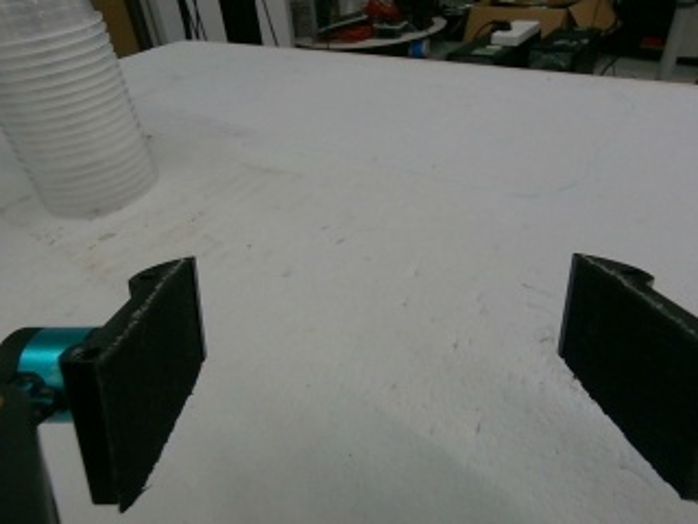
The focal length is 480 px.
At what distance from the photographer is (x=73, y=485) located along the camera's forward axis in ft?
0.439

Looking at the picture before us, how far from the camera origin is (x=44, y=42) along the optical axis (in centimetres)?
21.7

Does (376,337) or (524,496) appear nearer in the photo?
(524,496)

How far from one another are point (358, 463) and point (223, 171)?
0.216 metres

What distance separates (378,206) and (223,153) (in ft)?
0.431

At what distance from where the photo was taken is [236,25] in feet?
4.930

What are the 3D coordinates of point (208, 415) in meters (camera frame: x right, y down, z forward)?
(-0.046, 0.050, 0.152)

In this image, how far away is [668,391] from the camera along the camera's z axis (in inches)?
2.83

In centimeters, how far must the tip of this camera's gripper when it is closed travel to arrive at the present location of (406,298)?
8.0

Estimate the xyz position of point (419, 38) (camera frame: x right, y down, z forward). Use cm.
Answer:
(25.6, -80.8, 171.8)

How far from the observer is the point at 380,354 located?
0.167 metres

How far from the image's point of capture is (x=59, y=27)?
220mm

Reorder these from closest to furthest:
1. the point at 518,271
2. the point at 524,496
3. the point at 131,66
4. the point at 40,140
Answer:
1. the point at 524,496
2. the point at 518,271
3. the point at 40,140
4. the point at 131,66

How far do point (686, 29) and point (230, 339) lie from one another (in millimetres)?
1768

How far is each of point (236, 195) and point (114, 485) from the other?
0.728 feet

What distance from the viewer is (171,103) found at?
42.3 centimetres

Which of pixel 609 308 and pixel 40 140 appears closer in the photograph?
pixel 609 308

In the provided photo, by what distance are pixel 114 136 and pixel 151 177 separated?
0.037m

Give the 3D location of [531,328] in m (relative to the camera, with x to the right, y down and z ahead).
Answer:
(0.065, 0.024, 0.172)

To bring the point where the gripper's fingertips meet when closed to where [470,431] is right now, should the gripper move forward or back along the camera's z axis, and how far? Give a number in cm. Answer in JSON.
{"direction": "forward", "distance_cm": 2.9}

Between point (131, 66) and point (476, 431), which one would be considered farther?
point (131, 66)

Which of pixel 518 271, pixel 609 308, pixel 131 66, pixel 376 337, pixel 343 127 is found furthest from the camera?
pixel 131 66

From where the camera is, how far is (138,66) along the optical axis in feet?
1.806

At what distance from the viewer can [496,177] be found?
0.857 feet

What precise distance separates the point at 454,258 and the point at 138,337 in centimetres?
15.8

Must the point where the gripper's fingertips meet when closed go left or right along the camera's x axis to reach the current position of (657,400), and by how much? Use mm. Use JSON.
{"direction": "right", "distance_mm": 43}

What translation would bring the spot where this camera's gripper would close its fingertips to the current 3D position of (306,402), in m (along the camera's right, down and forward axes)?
(-0.018, 0.039, 0.041)
